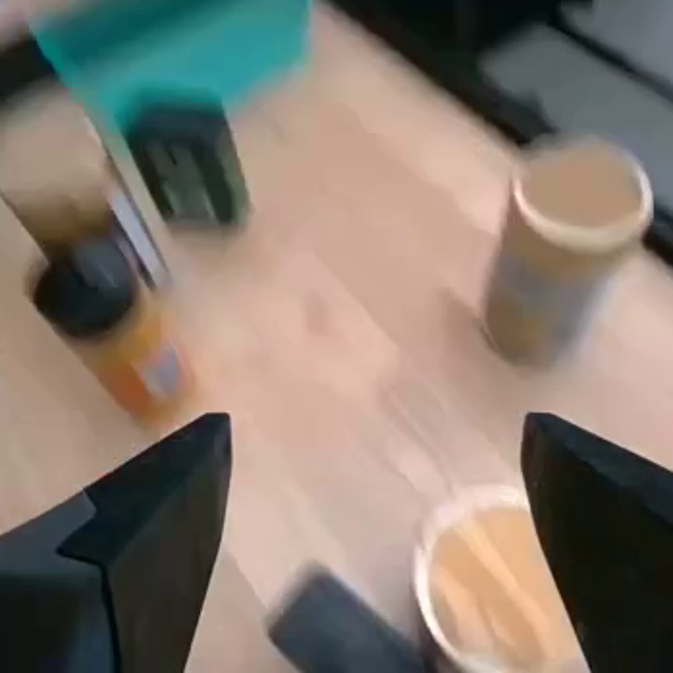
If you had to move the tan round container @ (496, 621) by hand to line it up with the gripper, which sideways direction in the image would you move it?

Left.

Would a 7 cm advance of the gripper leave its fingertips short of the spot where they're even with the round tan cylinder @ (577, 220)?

Yes.

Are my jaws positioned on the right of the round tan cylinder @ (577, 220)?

No.

